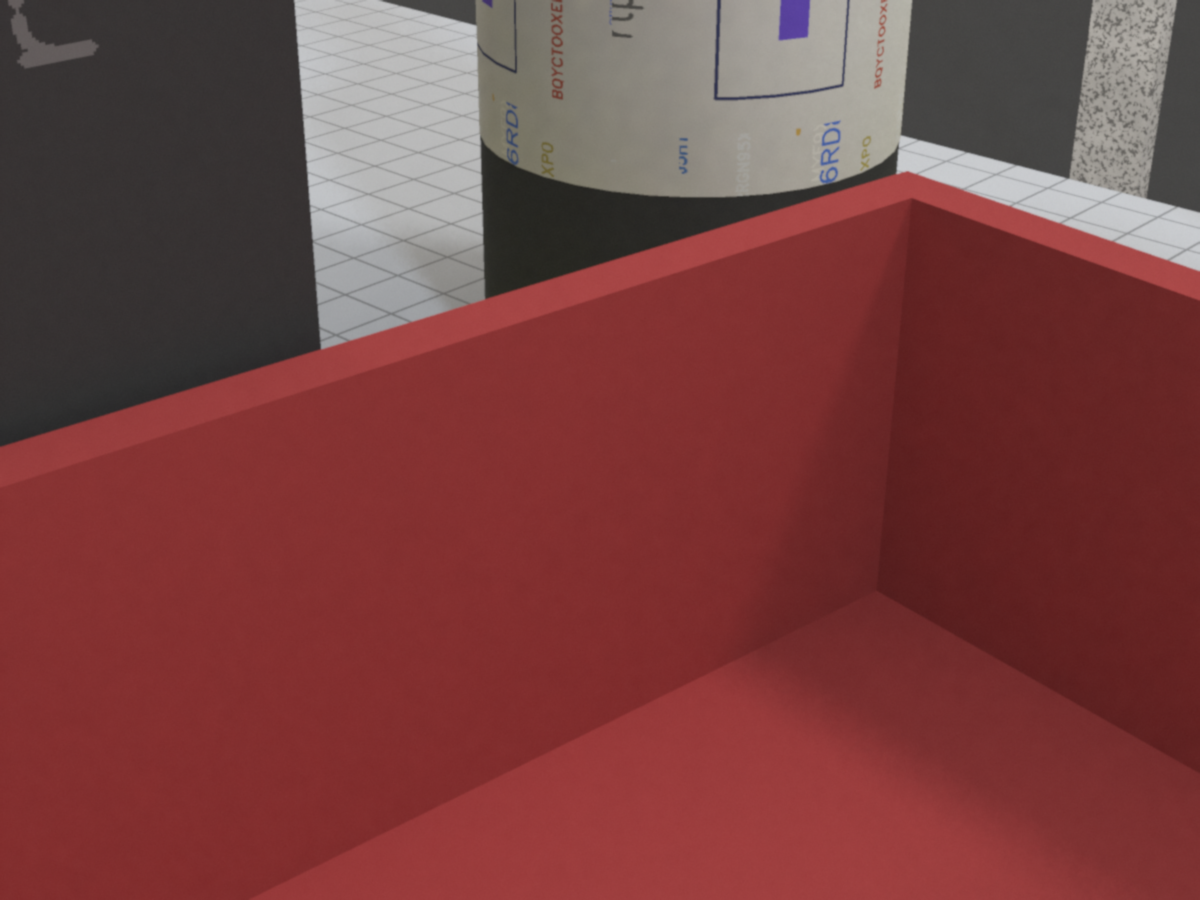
Could you check which is nearer to the camera, point (191, 248) or point (1042, 635)?
Point (191, 248)
Depth reading at point (1021, 96)?
Approximately 3551 millimetres
What is the depth value of point (477, 757)?
Approximately 214 millimetres
How far apart, point to point, are point (477, 757) and point (128, 165)?
Approximately 83 millimetres
